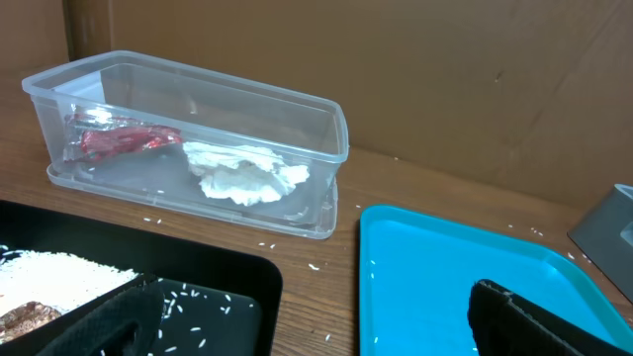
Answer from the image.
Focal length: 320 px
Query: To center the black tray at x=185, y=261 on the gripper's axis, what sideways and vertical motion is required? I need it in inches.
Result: It's 4.3 inches to the left and 4.1 inches down.
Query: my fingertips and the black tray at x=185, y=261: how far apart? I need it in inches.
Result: The black tray is 8.0 inches away.
